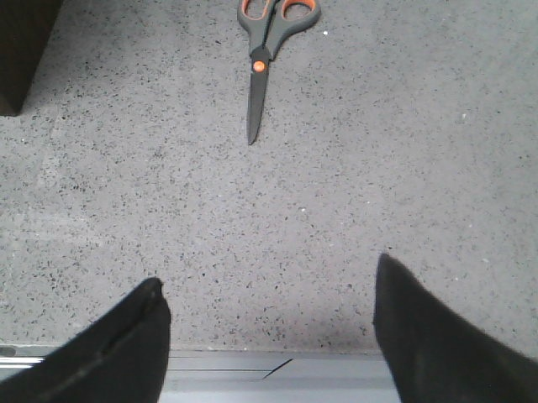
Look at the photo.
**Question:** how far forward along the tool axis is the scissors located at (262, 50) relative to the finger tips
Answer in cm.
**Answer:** approx. 30.2 cm

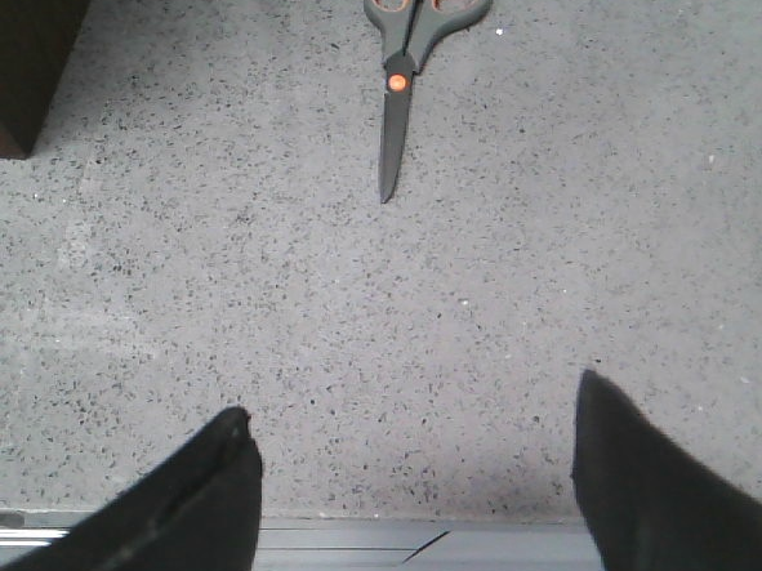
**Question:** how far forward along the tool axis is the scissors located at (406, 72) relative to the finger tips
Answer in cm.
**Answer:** approx. 29.5 cm

